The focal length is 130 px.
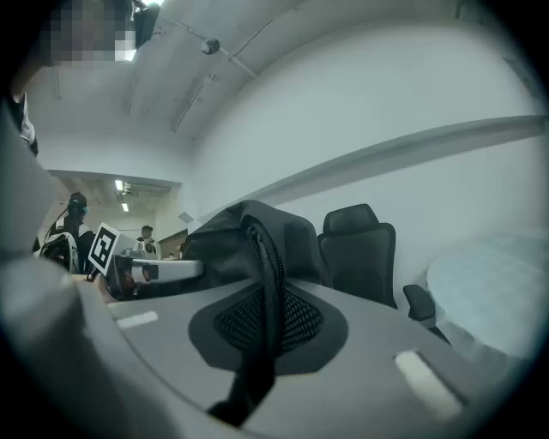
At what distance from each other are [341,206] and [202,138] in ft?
8.109

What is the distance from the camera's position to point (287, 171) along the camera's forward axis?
0.964 meters

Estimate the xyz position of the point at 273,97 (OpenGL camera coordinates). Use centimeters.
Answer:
(-2.0, 123.2, -105.4)

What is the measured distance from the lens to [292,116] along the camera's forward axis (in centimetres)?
92.9

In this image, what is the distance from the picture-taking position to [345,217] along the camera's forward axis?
0.813 metres

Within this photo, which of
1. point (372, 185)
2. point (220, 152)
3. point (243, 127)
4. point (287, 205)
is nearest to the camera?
point (372, 185)

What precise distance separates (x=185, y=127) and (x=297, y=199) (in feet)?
8.512

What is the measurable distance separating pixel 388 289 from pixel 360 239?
0.361 meters

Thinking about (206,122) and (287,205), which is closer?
(287,205)

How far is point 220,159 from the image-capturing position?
1536 millimetres

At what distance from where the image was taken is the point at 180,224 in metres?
2.429

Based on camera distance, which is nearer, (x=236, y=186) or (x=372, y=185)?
(x=372, y=185)

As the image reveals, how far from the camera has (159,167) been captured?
5.405ft

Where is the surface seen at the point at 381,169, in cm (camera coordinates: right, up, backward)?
(73.1, 32.8, -71.7)

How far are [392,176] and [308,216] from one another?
68.9cm

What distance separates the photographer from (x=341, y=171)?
881mm

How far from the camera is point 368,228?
2.325 ft

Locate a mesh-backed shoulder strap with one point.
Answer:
[268,283]
